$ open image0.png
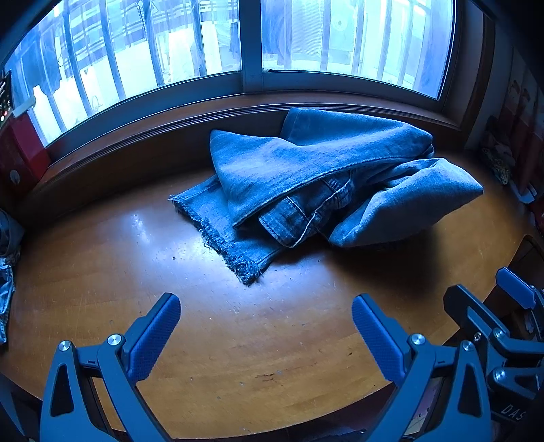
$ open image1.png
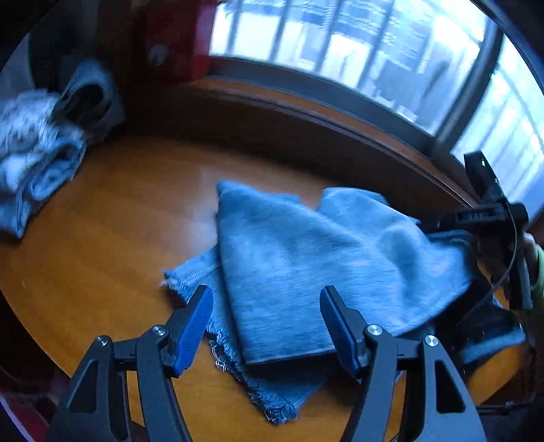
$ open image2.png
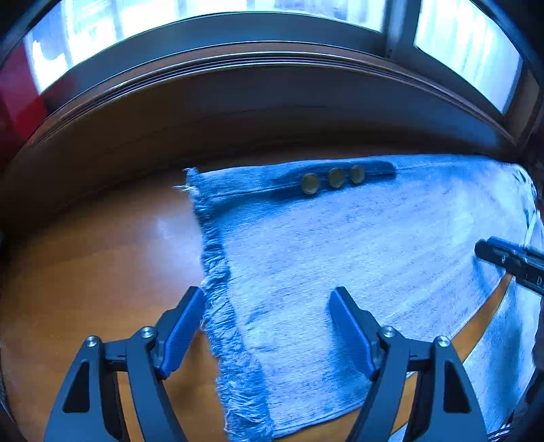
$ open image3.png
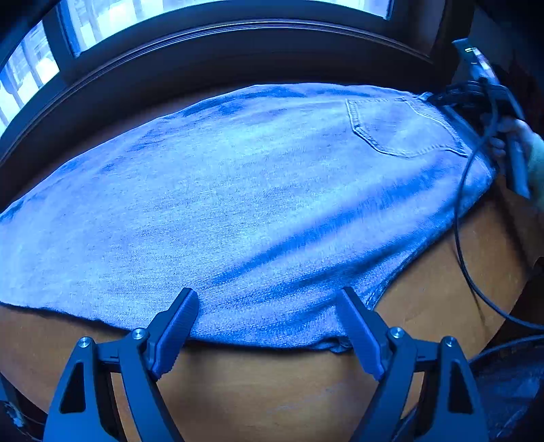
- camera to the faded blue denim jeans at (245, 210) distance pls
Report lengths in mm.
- From the lens, the faded blue denim jeans at (245, 210) are about 153 mm away.
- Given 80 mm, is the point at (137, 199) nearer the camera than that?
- no
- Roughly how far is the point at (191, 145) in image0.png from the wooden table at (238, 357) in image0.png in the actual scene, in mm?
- Measured in 3D, the distance from the point at (191, 145) in image0.png to the wooden table at (238, 357) in image0.png is 334 mm.
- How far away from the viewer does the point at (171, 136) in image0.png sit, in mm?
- The depth of the point at (171, 136) in image0.png is 306 mm.
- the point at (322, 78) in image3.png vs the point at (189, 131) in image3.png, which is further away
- Depth comparison of the point at (322, 78) in image3.png and the point at (189, 131) in image3.png: the farther is the point at (322, 78) in image3.png.
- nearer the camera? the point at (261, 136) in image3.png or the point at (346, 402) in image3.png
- Comparing the point at (261, 136) in image3.png and the point at (346, 402) in image3.png, the smaller distance from the camera belongs to the point at (346, 402) in image3.png.
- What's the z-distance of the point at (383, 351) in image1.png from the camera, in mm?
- In camera coordinates, the point at (383, 351) in image1.png has a depth of 58 mm.
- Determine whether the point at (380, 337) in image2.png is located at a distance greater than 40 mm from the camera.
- yes
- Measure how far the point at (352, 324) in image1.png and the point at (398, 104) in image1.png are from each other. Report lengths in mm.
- The actual distance between the point at (352, 324) in image1.png and the point at (398, 104) in image1.png is close to 488 mm.
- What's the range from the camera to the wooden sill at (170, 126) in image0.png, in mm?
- The wooden sill at (170, 126) in image0.png appears at a camera distance of 304 mm.
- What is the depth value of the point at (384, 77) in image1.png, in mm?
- The camera depth at the point at (384, 77) in image1.png is 303 mm.
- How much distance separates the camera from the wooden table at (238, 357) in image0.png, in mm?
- The wooden table at (238, 357) in image0.png has a depth from the camera of 187 mm.
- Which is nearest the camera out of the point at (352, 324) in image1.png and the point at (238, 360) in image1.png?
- Between the point at (352, 324) in image1.png and the point at (238, 360) in image1.png, the one that comes first in depth is the point at (352, 324) in image1.png.
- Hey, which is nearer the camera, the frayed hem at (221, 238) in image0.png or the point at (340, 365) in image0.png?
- Of the two, the frayed hem at (221, 238) in image0.png and the point at (340, 365) in image0.png, the one nearest the camera is the point at (340, 365) in image0.png.
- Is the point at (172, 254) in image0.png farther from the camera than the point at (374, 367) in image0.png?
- yes
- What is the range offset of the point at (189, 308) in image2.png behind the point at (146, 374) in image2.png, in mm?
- Subtracting the depth of the point at (146, 374) in image2.png from that of the point at (189, 308) in image2.png gives 46 mm.
